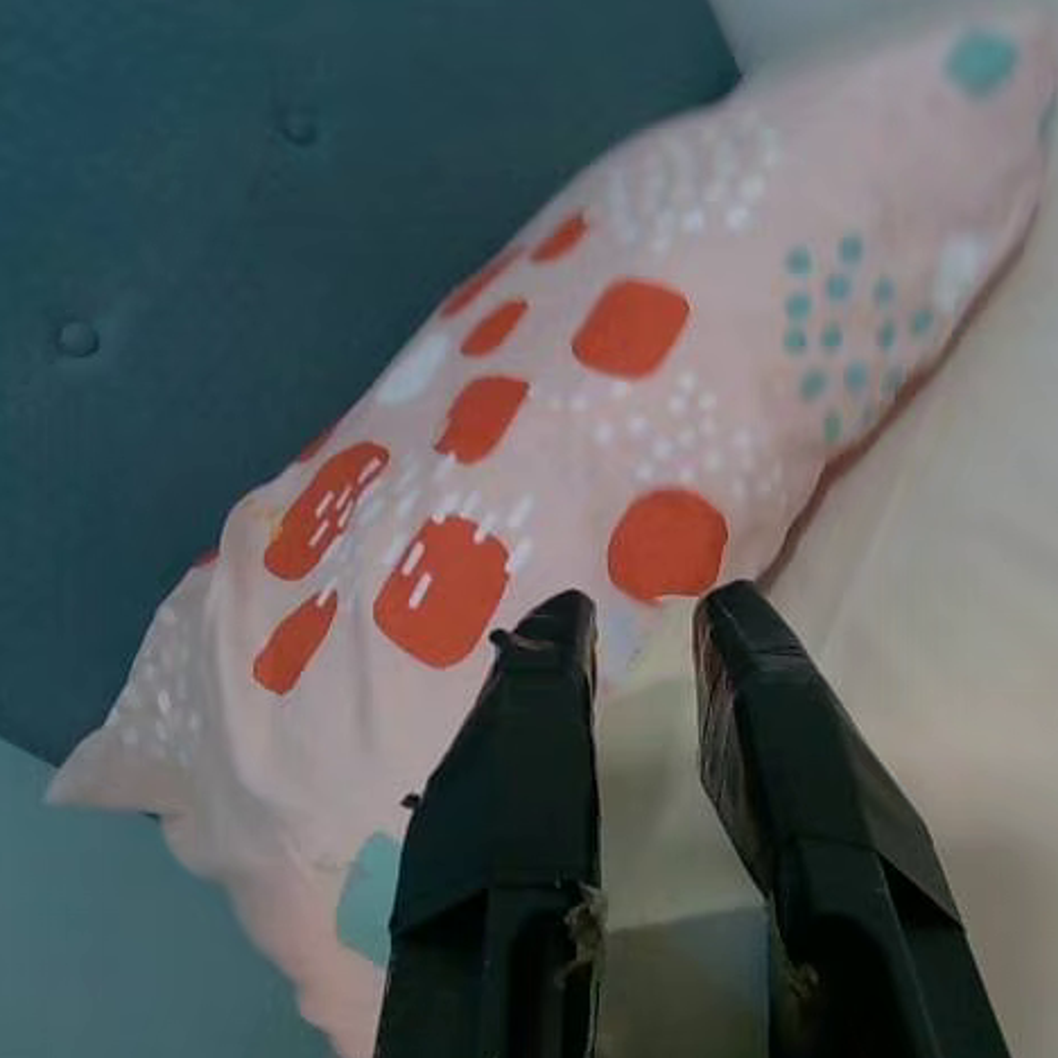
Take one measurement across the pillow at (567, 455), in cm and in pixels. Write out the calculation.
Real span ≈ 57.5 cm
Edge pixels: (223, 884), (899, 43)
Span in pixels = √((899 - 223)² + (884 - 43)²) = 1079 px
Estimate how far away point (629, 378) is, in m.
0.441
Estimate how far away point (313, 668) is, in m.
0.440
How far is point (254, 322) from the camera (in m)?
0.646
